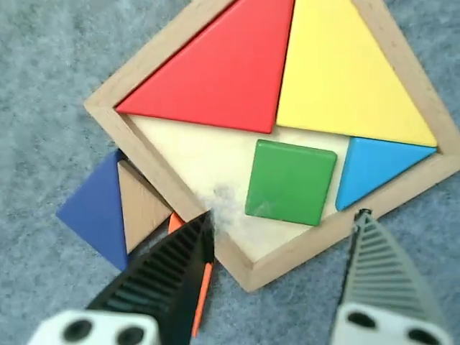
the green square grip opening:
4cm
the tray z-depth:
16cm
the green square depth from viewpoint:
15cm
